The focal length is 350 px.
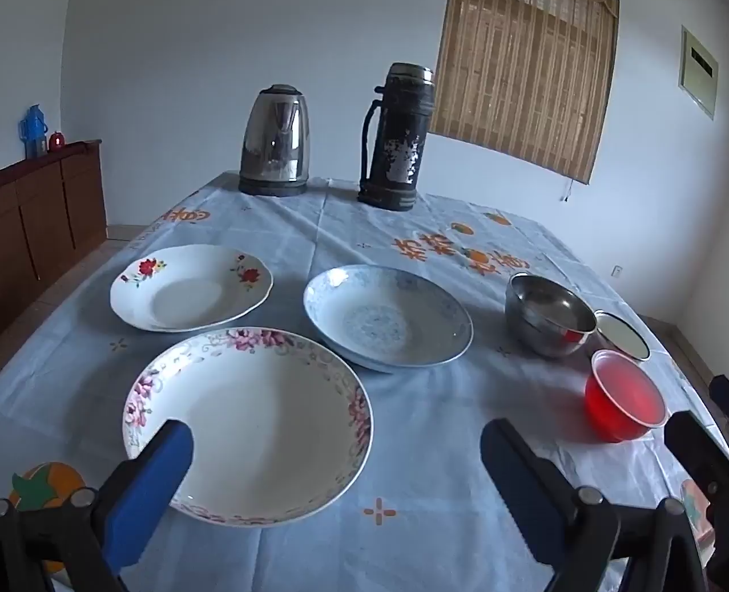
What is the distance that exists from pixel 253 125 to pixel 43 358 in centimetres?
61.2

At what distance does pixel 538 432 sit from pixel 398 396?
141 mm

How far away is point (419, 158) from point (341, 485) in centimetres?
69.2

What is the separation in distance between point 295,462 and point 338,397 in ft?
0.202

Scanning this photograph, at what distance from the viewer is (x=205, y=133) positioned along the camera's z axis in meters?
1.802

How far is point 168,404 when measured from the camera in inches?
8.77

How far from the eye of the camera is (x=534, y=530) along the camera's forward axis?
67mm

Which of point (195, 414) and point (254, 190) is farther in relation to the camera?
point (254, 190)

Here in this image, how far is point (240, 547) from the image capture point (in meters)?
0.157

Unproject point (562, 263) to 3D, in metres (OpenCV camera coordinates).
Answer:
(0.461, -0.083, 0.716)

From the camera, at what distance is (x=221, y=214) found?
0.587m

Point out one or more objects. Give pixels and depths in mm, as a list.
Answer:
- pink-flowered plate (254, 422): 236 mm
- white enamel bowl (623, 335): 413 mm
- steel kettle (277, 144): 677 mm
- black thermos (397, 138): 676 mm
- red-flowered plate (192, 286): 370 mm
- blue-patterned plate (388, 318): 382 mm

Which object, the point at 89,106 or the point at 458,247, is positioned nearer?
the point at 458,247

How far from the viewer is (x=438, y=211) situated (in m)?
0.829

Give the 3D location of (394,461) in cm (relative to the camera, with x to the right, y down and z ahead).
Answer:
(2.4, 12.1, 23.5)

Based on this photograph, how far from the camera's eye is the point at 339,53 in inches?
62.59

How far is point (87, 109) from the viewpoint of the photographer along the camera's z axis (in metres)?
1.597

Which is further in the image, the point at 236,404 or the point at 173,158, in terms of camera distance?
the point at 173,158
